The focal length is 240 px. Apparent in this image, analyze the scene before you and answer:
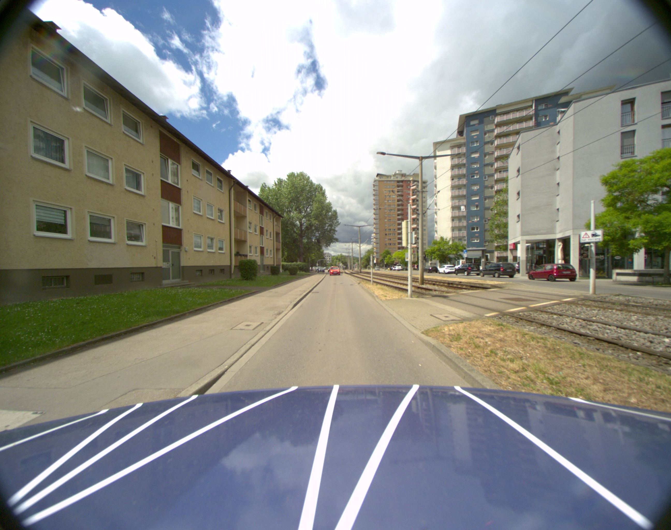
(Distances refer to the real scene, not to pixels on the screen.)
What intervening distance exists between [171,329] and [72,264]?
7370 mm

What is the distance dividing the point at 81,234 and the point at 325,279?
2113cm

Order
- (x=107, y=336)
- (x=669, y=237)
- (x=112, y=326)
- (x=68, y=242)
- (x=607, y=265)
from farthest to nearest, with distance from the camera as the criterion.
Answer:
(x=607, y=265) > (x=669, y=237) > (x=68, y=242) > (x=112, y=326) > (x=107, y=336)

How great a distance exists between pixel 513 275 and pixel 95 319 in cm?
3121

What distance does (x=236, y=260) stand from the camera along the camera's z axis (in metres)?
23.7

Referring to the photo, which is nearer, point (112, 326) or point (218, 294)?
point (112, 326)

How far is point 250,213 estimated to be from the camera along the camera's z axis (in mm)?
27846

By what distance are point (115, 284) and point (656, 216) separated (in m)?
28.0

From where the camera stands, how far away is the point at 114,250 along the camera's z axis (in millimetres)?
11109

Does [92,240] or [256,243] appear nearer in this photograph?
[92,240]

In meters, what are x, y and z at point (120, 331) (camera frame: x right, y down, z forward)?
(-4.90, 1.45, 5.35)

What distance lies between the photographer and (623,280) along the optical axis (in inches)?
679

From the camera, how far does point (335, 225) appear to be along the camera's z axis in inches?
2112

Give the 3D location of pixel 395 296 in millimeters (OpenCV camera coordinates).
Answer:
(2625, 1281, 10542)

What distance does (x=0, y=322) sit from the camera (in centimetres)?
548

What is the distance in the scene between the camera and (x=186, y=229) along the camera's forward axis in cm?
1638

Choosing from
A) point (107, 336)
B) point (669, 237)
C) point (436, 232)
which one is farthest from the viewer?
point (436, 232)

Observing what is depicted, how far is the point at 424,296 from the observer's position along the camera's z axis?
422 inches

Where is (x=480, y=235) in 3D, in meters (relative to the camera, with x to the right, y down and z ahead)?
(37.05, -8.38, 60.62)

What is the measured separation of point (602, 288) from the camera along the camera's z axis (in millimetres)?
12788

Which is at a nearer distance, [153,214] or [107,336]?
[107,336]

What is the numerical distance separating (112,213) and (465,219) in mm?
68547

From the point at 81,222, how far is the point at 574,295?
2122cm
